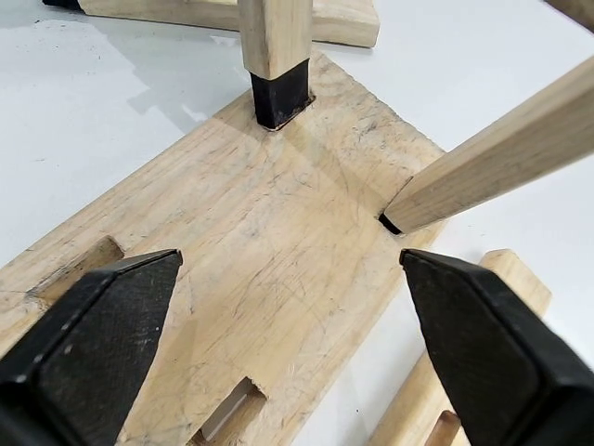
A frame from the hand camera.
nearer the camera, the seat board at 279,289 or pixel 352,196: seat board at 279,289
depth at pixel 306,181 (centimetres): 14.9
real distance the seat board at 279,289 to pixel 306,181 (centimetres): 5.9
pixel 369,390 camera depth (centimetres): 14.8
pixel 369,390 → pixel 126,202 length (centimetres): 15.3
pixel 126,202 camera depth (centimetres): 13.2
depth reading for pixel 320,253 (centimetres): 13.6
